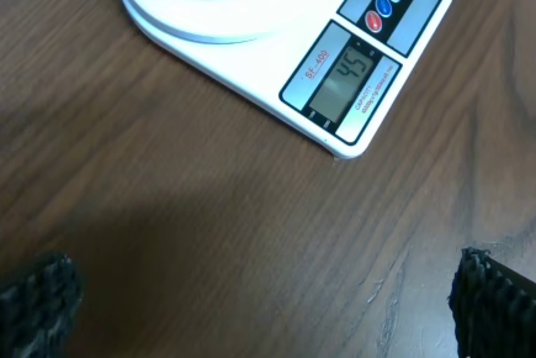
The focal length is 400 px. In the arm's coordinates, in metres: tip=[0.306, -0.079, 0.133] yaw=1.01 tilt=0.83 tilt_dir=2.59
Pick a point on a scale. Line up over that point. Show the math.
Scale: at (312, 42)
Spot straight below the gripper: (268, 287)
Gap right in the picture: about 0.027 m
Gap up in the picture: about 0.145 m
Picture right, in the arm's axes = (cos(yaw), sin(yaw)) = (cos(1.01), sin(1.01)) = (0.532, 0.847)
Picture up, in the arm's axes = (-sin(yaw), cos(yaw)) = (-0.847, 0.532)
Move = gap right * picture right + gap up * picture up = 0.027 * (0.532, 0.847) + 0.145 * (-0.847, 0.532) = (-0.108, 0.100) m
Goal = tip + move = (0.306, -0.079) + (-0.108, 0.100) = (0.198, 0.021) m
Length of the move = sqrt((-0.108)^2 + 0.100^2) = 0.147 m
Lined up already (within 0.02 m)? 0.147 >= 0.02, so no
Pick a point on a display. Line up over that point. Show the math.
Display: at (334, 96)
Spot straight below the gripper: (268, 287)
Gap right in the picture: about 0.040 m
Gap up in the picture: about 0.110 m
Picture right, in the arm's axes = (cos(yaw), sin(yaw)) = (cos(1.01), sin(1.01)) = (0.532, 0.847)
Picture up, in the arm's axes = (-sin(yaw), cos(yaw)) = (-0.847, 0.532)
Move = gap right * picture right + gap up * picture up = 0.040 * (0.532, 0.847) + 0.110 * (-0.847, 0.532) = (-0.072, 0.092) m
Goal = tip + move = (0.306, -0.079) + (-0.072, 0.092) = (0.234, 0.013) m
Length of the move = sqrt((-0.072)^2 + 0.092^2) = 0.117 m
Lined up already (within 0.02 m)? 0.117 >= 0.02, so no
